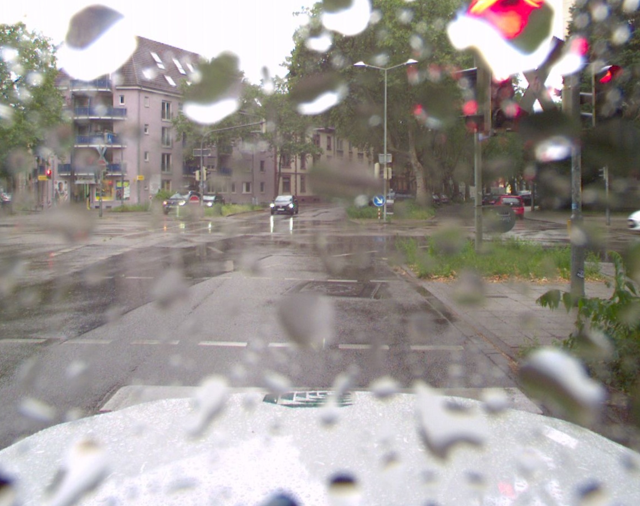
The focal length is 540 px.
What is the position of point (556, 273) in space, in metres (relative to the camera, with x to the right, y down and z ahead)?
(4.08, 0.32, 9.62)

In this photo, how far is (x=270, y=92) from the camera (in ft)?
206

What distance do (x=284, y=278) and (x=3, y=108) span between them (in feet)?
106

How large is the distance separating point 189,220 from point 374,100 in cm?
1603

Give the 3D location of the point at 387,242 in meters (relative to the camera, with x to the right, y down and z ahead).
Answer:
(3.37, -0.60, 27.84)

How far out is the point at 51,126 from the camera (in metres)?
35.8

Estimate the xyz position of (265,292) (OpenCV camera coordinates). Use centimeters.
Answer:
(-82, 56, 801)

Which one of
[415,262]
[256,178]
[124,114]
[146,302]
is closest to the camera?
[146,302]

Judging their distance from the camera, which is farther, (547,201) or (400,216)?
(547,201)

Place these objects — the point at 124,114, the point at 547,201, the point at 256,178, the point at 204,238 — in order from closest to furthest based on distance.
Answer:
the point at 204,238 → the point at 547,201 → the point at 124,114 → the point at 256,178

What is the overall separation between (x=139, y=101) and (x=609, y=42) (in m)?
51.6

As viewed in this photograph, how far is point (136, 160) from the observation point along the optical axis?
52.1 metres

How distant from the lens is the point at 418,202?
36.4 meters

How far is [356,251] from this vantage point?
27821 mm

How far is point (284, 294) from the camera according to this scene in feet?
25.7

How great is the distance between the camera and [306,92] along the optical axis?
36.2 meters

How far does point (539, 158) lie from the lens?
40.6 metres

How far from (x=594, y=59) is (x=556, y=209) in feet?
129

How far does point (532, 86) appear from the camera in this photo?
6.94 metres

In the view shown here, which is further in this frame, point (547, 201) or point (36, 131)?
point (547, 201)

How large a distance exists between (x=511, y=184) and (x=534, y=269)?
298 centimetres

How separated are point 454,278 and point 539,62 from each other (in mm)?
3795

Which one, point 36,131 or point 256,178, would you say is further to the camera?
point 256,178
